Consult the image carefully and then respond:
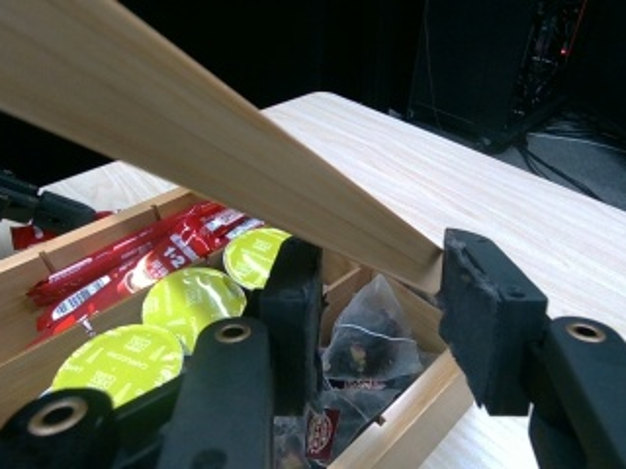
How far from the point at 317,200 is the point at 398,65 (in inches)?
67.04

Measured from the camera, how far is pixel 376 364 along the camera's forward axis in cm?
21.2

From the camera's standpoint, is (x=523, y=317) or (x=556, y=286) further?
(x=556, y=286)

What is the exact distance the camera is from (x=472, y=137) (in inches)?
65.19

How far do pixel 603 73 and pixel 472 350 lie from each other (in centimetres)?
202.8

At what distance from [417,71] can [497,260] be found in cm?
168.2

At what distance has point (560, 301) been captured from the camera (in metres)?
0.313

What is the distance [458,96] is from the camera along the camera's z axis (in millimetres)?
1583

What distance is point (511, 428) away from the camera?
24.1 centimetres

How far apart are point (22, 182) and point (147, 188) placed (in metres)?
0.115

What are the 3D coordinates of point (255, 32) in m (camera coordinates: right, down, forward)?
(-0.179, -0.639, 1.354)

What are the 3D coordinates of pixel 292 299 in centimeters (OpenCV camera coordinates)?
(-0.3, 1.1, 7.2)

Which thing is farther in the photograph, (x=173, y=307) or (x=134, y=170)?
(x=134, y=170)

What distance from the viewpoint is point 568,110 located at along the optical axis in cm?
198.1

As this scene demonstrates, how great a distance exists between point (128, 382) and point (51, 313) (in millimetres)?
86

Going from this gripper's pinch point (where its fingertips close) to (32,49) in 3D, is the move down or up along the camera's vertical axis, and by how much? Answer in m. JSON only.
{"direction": "up", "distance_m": 0.023}

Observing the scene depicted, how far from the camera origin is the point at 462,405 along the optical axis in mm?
231

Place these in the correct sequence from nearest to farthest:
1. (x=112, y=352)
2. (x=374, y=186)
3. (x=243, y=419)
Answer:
(x=243, y=419), (x=112, y=352), (x=374, y=186)

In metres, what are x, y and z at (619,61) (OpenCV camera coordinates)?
(1.166, -0.661, 1.522)

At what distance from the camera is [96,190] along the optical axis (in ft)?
1.487

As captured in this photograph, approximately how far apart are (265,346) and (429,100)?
173.9cm

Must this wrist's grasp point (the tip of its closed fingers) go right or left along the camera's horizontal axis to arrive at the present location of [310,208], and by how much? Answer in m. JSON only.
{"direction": "left", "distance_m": 0.018}

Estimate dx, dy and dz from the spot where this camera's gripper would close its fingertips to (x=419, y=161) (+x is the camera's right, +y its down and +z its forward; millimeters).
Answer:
(105, -90, 366)

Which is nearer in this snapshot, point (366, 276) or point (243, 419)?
point (243, 419)

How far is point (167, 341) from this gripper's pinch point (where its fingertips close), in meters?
0.133

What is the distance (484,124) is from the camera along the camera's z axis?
159.8cm

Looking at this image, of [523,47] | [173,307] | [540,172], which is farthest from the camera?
[540,172]
